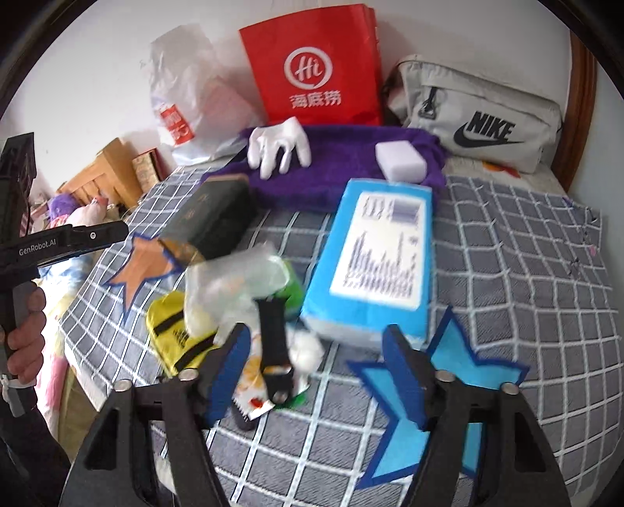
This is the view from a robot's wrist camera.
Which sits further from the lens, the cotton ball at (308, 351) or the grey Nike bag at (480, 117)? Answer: the grey Nike bag
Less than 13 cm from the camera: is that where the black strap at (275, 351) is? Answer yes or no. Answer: no
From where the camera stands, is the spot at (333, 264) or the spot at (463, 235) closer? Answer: the spot at (333, 264)
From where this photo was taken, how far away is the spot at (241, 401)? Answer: 16.8 cm
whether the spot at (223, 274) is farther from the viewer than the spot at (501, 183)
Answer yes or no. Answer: no
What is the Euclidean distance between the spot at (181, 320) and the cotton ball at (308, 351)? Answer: 13.1 cm
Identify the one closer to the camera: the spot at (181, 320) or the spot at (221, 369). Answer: the spot at (221, 369)
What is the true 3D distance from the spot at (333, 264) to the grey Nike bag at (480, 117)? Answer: 36.6 cm
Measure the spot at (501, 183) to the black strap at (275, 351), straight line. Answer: 40.7 cm
